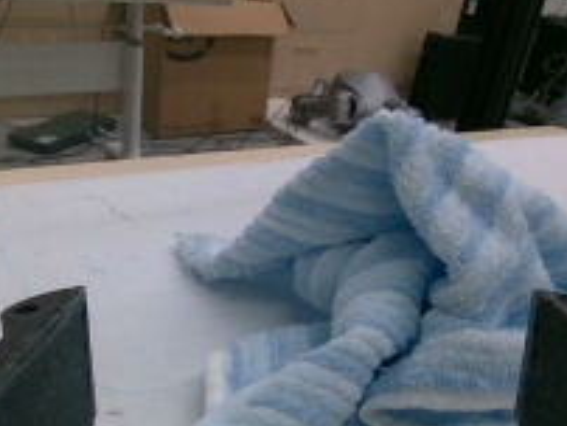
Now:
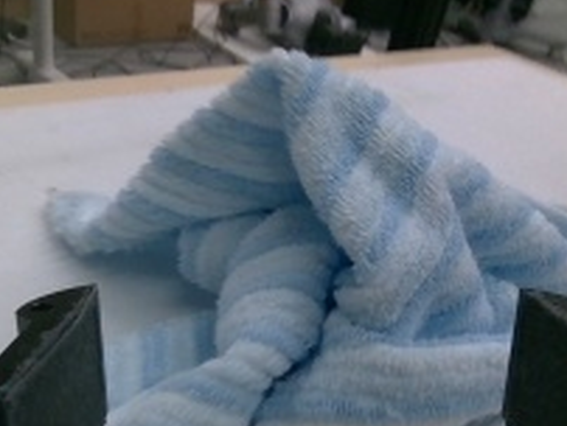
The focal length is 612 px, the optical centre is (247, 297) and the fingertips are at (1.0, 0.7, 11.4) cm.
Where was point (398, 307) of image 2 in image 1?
[484, 300]
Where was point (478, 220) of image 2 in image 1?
[548, 241]
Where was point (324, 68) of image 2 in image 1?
[419, 123]
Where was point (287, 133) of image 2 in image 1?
[391, 171]
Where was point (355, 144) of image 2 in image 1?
[445, 178]
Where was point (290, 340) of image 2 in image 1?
[395, 327]
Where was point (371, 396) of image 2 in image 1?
[464, 370]
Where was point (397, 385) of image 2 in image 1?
[485, 360]
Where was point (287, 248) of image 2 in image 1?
[390, 262]
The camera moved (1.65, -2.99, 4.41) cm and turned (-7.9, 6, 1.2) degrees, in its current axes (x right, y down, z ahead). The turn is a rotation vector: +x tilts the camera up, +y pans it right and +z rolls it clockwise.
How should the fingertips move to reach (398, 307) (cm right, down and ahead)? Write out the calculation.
In image 1: (484, 300)
Lens distortion: small
With the camera's turn undone = (484, 300) rotated by (7.9, -6, -1.2) degrees = (414, 212)
Parallax in y = 212 - 307 = -95 px
Pixels from centre = 212 - 297 = -85 px
Depth = (focal length * move down - pixels from centre * move ahead) / parallax = (612 * (-2.99) - (-85) * 4.41) / (-95) = (-1829.88 - (-374.85)) / (-95) = -1455.03 / (-95) = 15.3 cm
Right of the camera = (x - centre x) * depth / focal length = (398 - 247) * 15.3 / 612 = 3.8 cm
Down from the camera = (y - centre y) * depth / focal length = (307 - 297) * 15.3 / 612 = 0.2 cm
From the fingertips = (right, down, depth) - fingertips = (3.8, 0.2, 15.3) - (1.0, 0.7, 11.4) = (2.8, -0.5, 3.9) cm
Between the fingers? no
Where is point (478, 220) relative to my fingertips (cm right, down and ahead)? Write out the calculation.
In image 1: (548, 241)
Lens distortion: small
With the camera's turn undone = (548, 241) rotated by (7.9, -6, -1.2) degrees = (476, 153)
Parallax in y = 153 - 220 = -67 px
Pixels from centre = 153 - 297 = -144 px
Depth = (focal length * move down - pixels from centre * move ahead) / parallax = (612 * (-2.99) - (-144) * 4.41) / (-67) = (-1829.88 - (-635.04)) / (-67) = -1194.84 / (-67) = 17.8 cm
Right of the camera = (x - centre x) * depth / focal length = (478 - 247) * 17.8 / 612 = 6.7 cm
Down from the camera = (y - centre y) * depth / focal length = (220 - 297) * 17.8 / 612 = -2.2 cm
From the fingertips = (right, down, depth) - fingertips = (6.7, -2.2, 17.8) - (1.0, 0.7, 11.4) = (5.7, -2.9, 6.4) cm
Between the fingers? no
